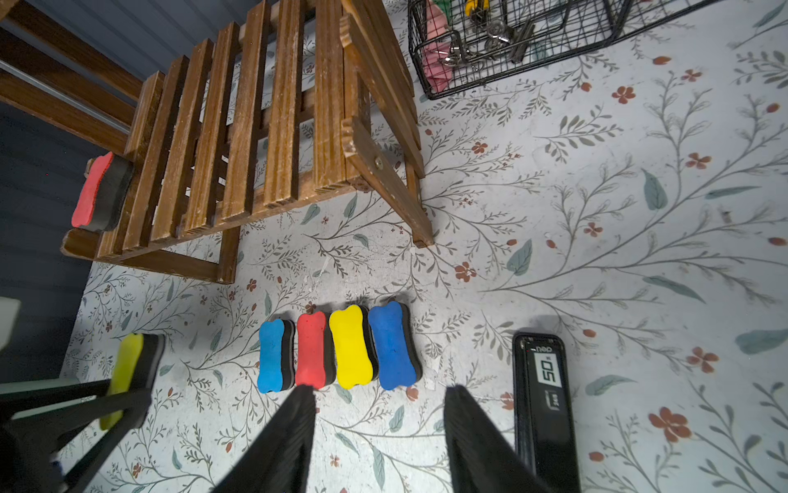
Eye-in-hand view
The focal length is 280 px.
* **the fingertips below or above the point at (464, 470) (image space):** Above.
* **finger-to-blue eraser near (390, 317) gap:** 170 mm.
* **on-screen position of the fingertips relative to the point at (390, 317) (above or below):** Below.
